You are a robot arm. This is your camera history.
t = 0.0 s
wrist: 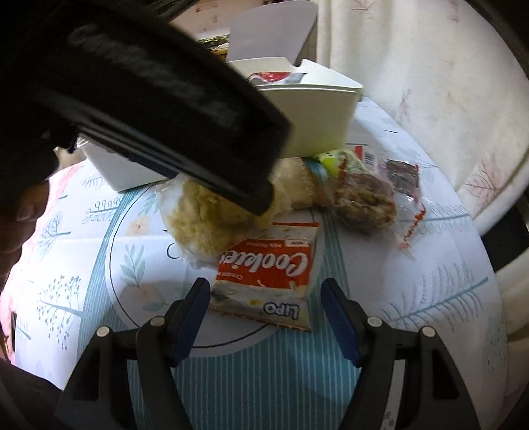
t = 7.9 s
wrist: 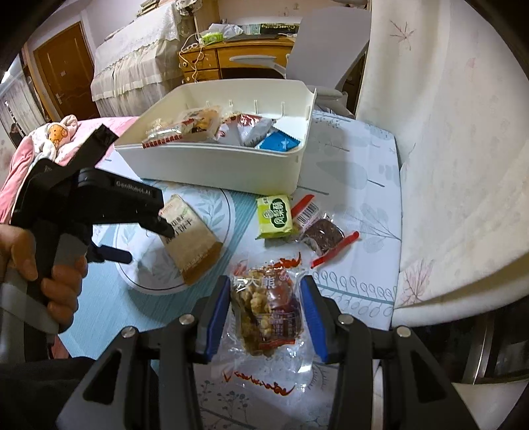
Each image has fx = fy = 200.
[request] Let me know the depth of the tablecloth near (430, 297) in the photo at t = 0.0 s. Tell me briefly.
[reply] The camera is 113 mm from the tablecloth near (430, 297) in the photo at t = 0.0 s.
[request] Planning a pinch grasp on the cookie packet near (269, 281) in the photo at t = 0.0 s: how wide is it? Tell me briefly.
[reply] Roughly 67 mm.
